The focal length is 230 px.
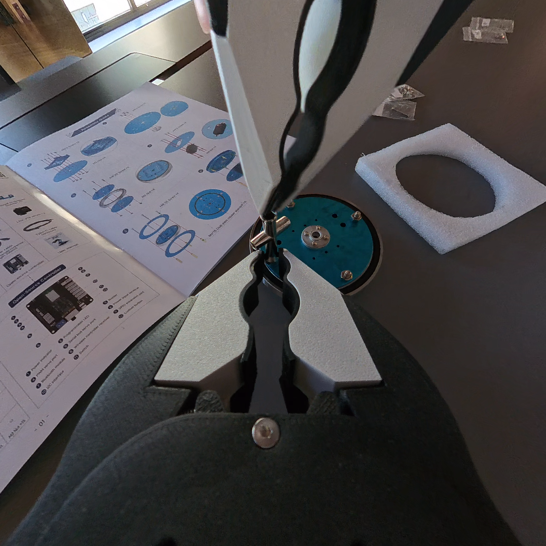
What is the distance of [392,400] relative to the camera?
0.059 meters

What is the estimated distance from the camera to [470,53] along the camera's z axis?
336 millimetres

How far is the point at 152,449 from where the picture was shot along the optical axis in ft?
0.156

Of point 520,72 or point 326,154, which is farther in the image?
point 520,72

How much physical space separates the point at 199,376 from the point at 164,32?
24.04 inches

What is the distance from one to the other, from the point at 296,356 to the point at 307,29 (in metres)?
0.126

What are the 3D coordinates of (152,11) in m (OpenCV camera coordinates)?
(-1.538, -3.335, 2.918)

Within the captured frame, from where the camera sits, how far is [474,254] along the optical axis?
183 millimetres

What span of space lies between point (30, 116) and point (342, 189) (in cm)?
41.5

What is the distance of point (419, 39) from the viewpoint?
0.070 m

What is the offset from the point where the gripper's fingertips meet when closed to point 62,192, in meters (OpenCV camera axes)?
(-0.210, -0.066, 0.077)

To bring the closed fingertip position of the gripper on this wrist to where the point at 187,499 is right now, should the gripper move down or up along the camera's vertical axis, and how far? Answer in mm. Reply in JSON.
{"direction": "down", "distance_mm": 55}

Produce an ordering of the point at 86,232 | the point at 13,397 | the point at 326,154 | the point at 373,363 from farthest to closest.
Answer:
1. the point at 86,232
2. the point at 13,397
3. the point at 326,154
4. the point at 373,363

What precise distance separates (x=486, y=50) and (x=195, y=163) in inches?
18.14

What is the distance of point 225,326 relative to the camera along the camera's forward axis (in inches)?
3.20

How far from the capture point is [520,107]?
271 mm

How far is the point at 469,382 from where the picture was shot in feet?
0.465

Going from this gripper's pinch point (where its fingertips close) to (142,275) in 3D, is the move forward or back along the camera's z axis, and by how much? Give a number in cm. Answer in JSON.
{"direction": "forward", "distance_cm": 2.8}

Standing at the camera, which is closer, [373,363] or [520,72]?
[373,363]

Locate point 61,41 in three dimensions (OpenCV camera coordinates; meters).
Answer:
(-1.793, -1.957, 1.940)

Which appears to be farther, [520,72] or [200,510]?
[520,72]

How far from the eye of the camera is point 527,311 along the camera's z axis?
0.160 metres

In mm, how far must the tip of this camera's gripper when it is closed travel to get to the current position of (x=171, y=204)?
128

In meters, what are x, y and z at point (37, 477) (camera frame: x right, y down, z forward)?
(-0.131, 0.114, 0.128)

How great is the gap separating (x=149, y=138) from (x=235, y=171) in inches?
4.82

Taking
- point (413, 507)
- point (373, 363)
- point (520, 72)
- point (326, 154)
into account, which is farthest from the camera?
point (520, 72)
